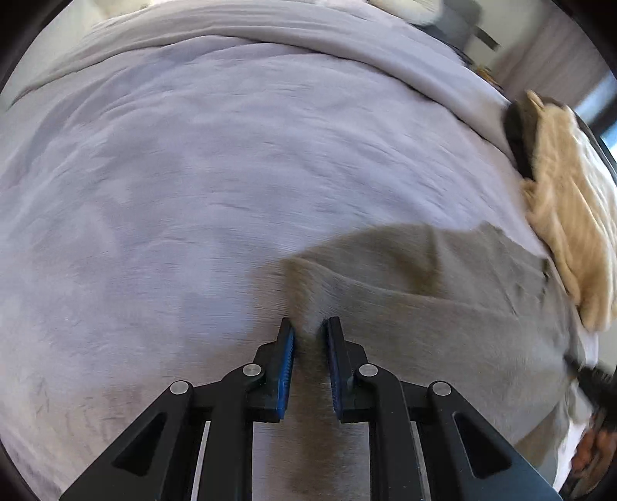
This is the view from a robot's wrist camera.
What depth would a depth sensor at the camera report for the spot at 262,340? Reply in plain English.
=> Looks like 111 millimeters.
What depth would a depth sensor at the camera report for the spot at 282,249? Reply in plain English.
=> Looks like 129 millimeters.
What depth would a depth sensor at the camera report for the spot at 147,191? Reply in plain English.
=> Looks like 124 millimeters.
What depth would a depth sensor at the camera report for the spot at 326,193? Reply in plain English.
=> Looks like 148 millimeters.
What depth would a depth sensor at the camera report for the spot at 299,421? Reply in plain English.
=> Looks like 97 millimeters.
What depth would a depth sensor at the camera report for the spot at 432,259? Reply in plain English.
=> Looks like 144 millimeters.
